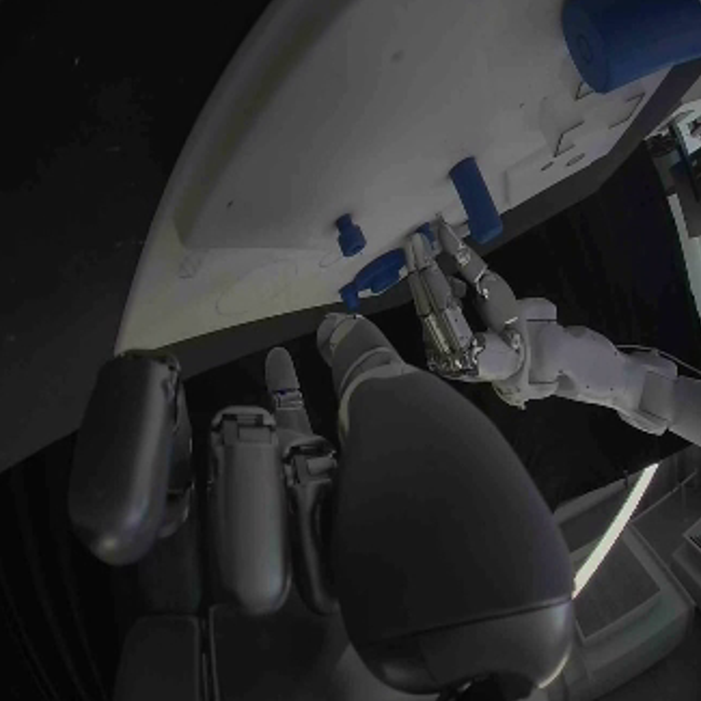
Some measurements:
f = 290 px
The camera sees the spot at pixel <529, 167> at a depth of 0.221 m.
Of the two, the spot at pixel <514, 180> and the spot at pixel <365, 126>, the farther is the spot at pixel <514, 180>.
The estimated depth of the spot at pixel <227, 292> from the camera is 0.181 m.
The depth of the spot at pixel <240, 290> is 0.190 m.
From the spot at pixel <529, 167> to the spot at pixel <115, 315> it is 0.325 m.
